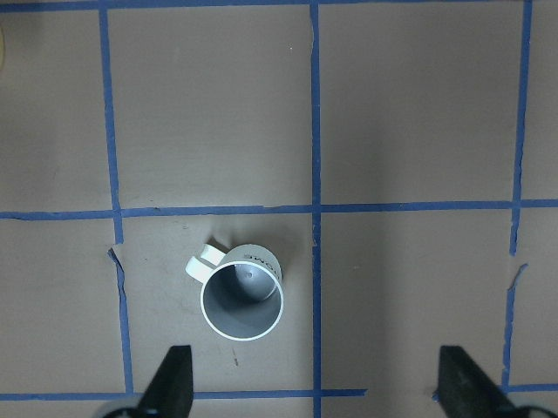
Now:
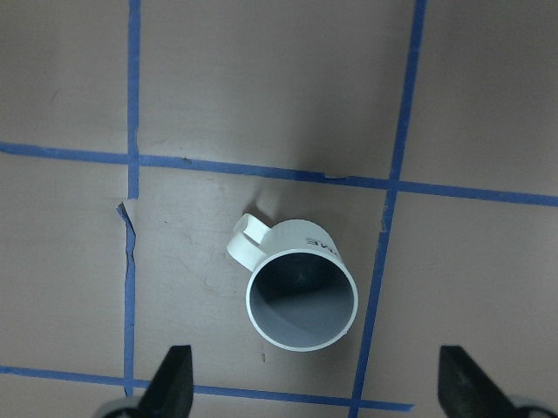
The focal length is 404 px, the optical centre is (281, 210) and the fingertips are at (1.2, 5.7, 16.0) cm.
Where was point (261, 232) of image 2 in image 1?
[218, 257]
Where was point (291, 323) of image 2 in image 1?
[243, 323]
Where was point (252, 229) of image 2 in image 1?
[209, 255]
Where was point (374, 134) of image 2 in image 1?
[295, 172]
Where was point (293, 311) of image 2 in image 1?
[244, 314]
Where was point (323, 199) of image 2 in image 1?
[265, 226]
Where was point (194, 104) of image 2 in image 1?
[158, 166]
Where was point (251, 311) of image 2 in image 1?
[207, 316]
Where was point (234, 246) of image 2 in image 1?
[191, 268]
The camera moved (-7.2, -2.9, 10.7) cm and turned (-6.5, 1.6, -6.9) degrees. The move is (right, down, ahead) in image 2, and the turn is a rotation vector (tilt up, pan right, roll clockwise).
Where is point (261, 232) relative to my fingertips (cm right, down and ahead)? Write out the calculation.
Match in image 1: (218, 257)
Lens distortion: small
With the camera's turn undone = (218, 257) rotated by (6.5, -1.6, 6.9) degrees = (204, 203)
Disparity in x = 204 - 261 = -57 px
Pixels from centre = 204 - 281 = -77 px
Depth = (focal length · move right - pixels from centre · move ahead) / disparity = (404 · (-7.2) - (-77) · 10.7) / (-57) = (-2908.8 - (-823.9)) / (-57) = -2084.9 / (-57) = 36.6 cm
Right of the camera = (x - centre x) · depth / focal length = (261 - 281) · 36.6 / 404 = -1.8 cm
Down from the camera = (y - centre y) · depth / focal length = (232 - 210) · 36.6 / 404 = 2.0 cm
Offset = (right, down, depth) - fingertips = (-1.8, 2.0, 36.6) - (1.2, 5.7, 16.0) = (-3.0, -3.7, 20.6) cm
Between the fingers? no
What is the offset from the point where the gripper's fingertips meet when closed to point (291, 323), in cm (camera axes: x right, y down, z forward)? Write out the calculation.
Match in image 1: (243, 323)
Lens distortion: small
With the camera's turn undone = (243, 323) rotated by (6.5, -1.6, 6.9) degrees = (222, 269)
Disparity in x = 222 - 291 = -69 px
Pixels from centre = 222 - 281 = -59 px
Depth = (focal length · move right - pixels from centre · move ahead) / disparity = (404 · (-7.2) - (-59) · 10.7) / (-69) = (-2908.8 - (-631.3)) / (-69) = -2277.5 / (-69) = 33.0 cm
Right of the camera = (x - centre x) · depth / focal length = (291 - 281) · 33.0 / 404 = 0.8 cm
Down from the camera = (y - centre y) · depth / focal length = (323 - 210) · 33.0 / 404 = 9.2 cm
Offset = (right, down, depth) - fingertips = (0.8, 9.2, 33.0) - (1.2, 5.7, 16.0) = (-0.4, 3.5, 17.0) cm
Between the fingers? no
